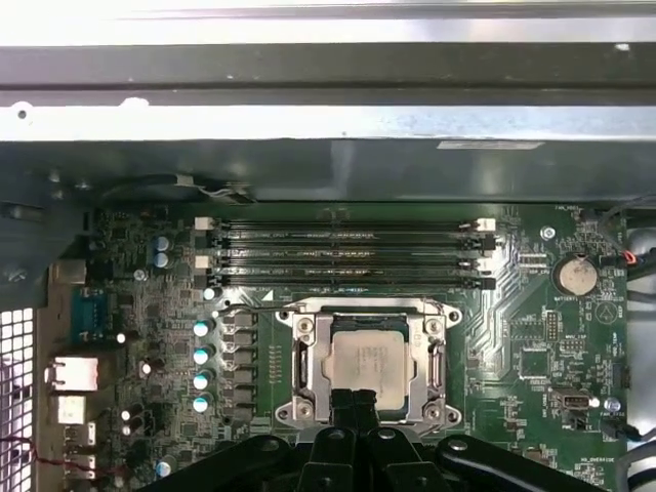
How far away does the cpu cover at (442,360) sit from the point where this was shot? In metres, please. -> 0.219 m
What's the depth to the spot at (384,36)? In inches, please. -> 3.1 in
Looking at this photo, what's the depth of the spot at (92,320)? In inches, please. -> 8.7 in
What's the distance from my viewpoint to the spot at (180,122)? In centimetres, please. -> 8.0 cm
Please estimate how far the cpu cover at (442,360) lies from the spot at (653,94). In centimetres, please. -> 16.7 cm
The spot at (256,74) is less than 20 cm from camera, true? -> yep
